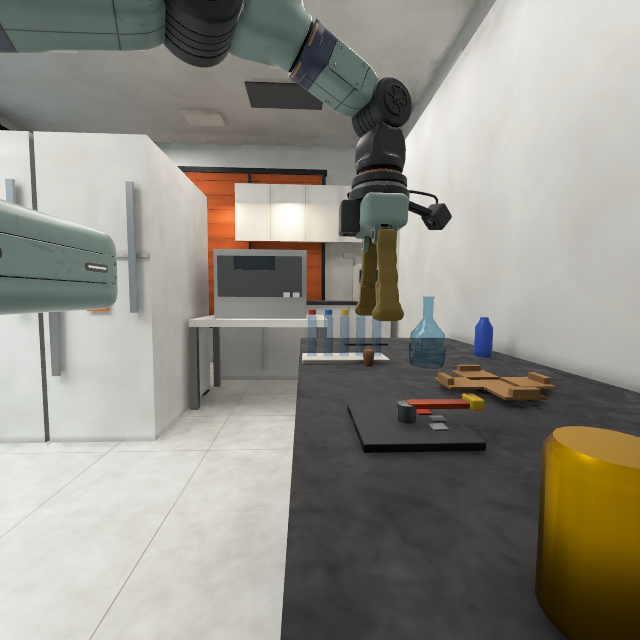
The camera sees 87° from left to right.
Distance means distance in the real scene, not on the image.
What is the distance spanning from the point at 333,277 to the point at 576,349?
4.14 meters

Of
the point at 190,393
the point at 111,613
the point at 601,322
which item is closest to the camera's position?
the point at 601,322

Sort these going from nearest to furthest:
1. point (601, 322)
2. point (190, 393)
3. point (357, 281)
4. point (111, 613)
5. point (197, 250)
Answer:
1. point (601, 322)
2. point (111, 613)
3. point (190, 393)
4. point (197, 250)
5. point (357, 281)

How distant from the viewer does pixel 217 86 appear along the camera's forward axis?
3416 mm

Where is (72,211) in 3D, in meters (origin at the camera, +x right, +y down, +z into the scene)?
(-1.538, -0.674, 2.070)

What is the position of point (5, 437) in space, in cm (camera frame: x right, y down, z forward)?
(-202.8, 75.8, 214.8)

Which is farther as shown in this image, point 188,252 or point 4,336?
point 188,252

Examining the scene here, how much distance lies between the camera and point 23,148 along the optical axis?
203.0 centimetres

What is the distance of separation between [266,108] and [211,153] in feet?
4.23

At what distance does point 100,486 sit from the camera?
1672 mm

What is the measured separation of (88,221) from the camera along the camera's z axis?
207.9 centimetres

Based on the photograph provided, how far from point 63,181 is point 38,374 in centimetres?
122.5

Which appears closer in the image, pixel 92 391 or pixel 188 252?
pixel 92 391

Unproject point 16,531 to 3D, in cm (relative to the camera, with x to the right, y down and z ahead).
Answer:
(-123.1, 85.8, 135.1)

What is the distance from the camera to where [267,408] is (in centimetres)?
284.6

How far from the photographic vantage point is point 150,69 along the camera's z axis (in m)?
3.17

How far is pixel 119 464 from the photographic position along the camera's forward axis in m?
1.89

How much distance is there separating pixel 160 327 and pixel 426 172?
1958mm

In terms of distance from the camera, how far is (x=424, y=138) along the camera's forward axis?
195.3 cm

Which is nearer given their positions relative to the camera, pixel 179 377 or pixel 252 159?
pixel 179 377

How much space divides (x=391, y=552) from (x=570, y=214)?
98.6cm

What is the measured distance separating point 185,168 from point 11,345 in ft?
10.84

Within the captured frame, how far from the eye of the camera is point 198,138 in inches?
179.11
